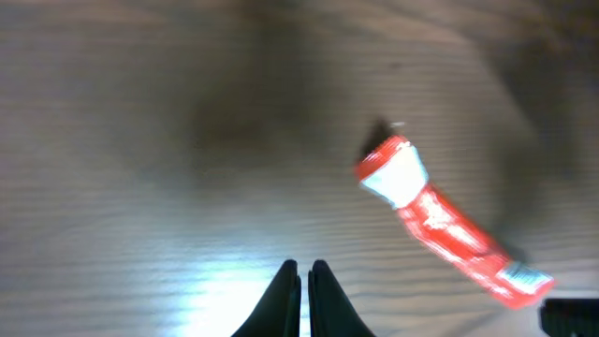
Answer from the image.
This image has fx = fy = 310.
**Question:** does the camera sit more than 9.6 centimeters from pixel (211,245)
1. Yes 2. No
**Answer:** 1. Yes

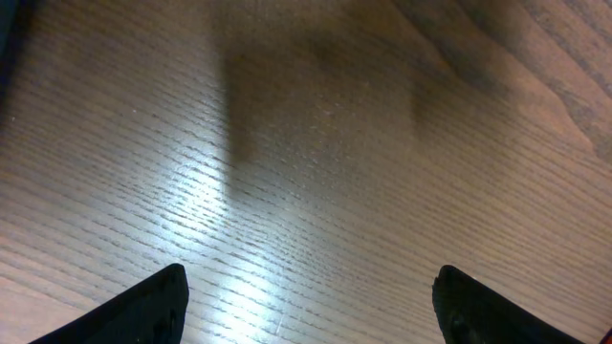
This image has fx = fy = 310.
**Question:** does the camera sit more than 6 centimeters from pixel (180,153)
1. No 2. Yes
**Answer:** 2. Yes

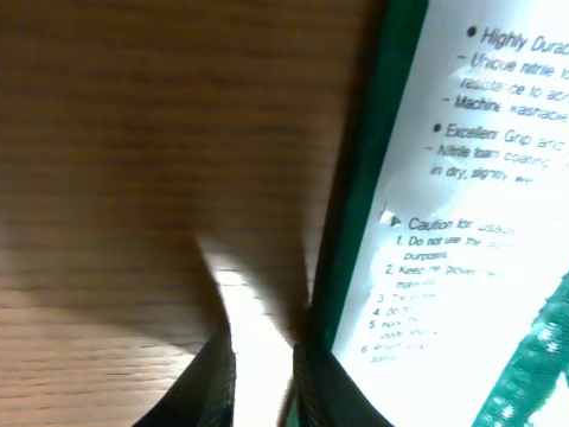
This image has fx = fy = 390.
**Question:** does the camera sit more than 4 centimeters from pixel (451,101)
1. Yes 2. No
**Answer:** 1. Yes

